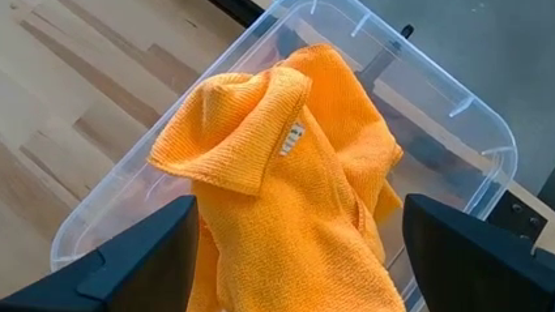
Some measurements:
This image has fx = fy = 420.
### the depth at the orange towel at (285, 218)?
26.0cm.

### Which is more close to camera, the surface at (95, 52) or the surface at (473, 221)?
The surface at (473, 221).

### Which is farther from the spot the photo was taken from, the surface at (359, 54) or the surface at (123, 264)?
The surface at (359, 54).

### Does the surface at (106, 261) lie beyond 10cm of the camera? Reply YES or NO.
NO.

### Less than 80cm from the camera: is that where the surface at (538, 30) is? Reply YES or NO.
NO.

### From where this photo was taken, how far away is the surface at (384, 310)?
24.7cm.

### What's the spatial distance between the orange towel at (285, 218) and the surface at (538, 30)?
153.9cm.

